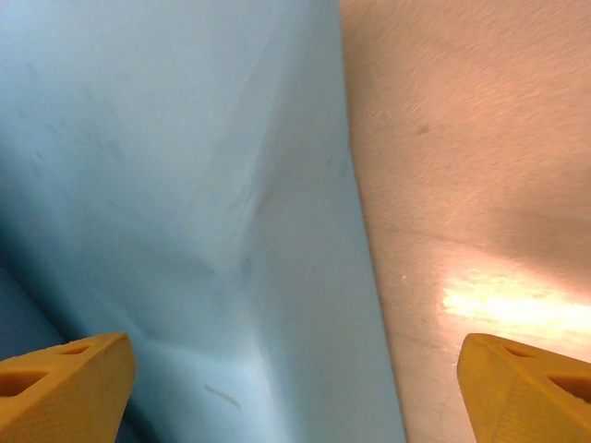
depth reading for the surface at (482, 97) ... 3.9 inches
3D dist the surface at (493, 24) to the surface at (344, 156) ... 2.1 inches
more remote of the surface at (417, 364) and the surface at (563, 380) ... the surface at (417, 364)
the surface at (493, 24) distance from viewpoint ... 3.7 inches
